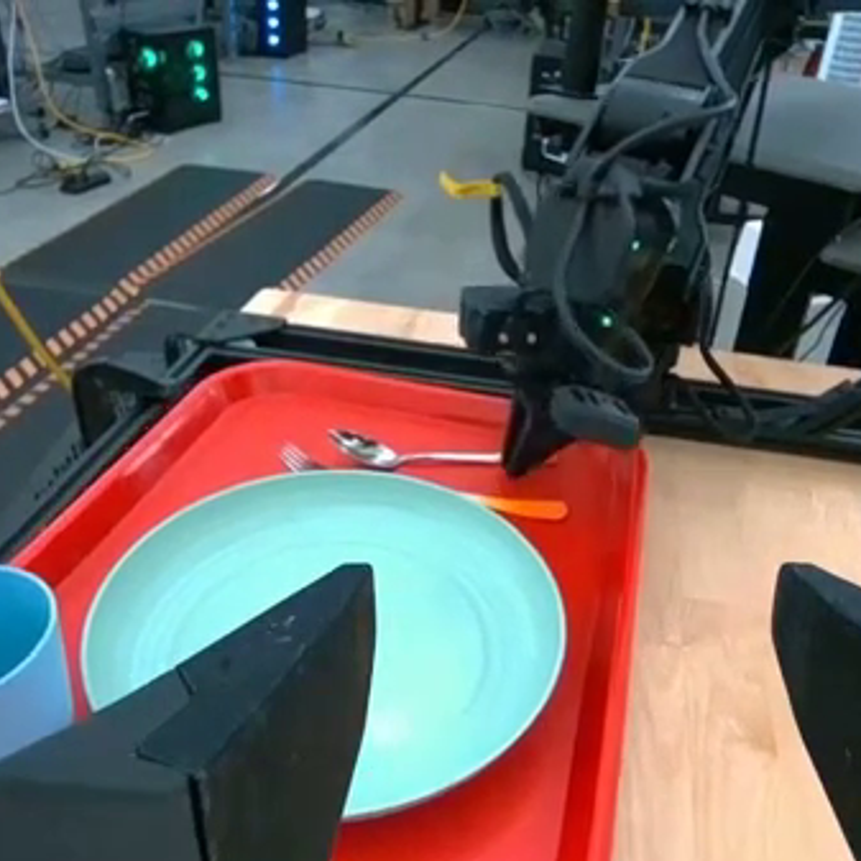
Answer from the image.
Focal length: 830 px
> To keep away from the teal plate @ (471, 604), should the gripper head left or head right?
right
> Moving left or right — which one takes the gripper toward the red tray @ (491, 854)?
left
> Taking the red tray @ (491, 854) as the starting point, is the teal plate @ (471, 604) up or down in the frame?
up
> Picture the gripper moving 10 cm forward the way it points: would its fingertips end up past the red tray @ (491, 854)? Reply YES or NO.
NO
